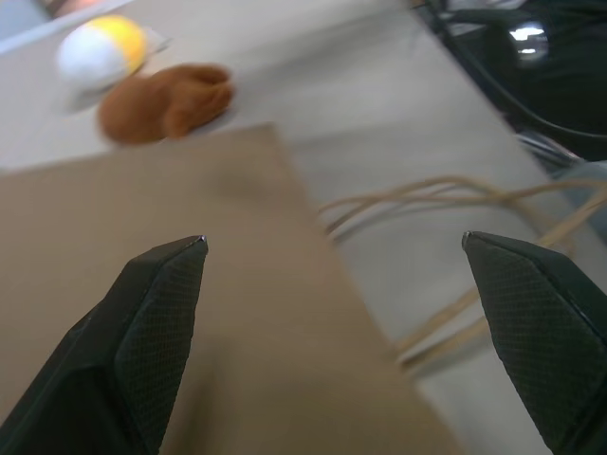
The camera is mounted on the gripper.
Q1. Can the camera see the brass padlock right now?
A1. no

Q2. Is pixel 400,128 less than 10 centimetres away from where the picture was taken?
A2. no

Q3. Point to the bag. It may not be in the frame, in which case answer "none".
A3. 172,314

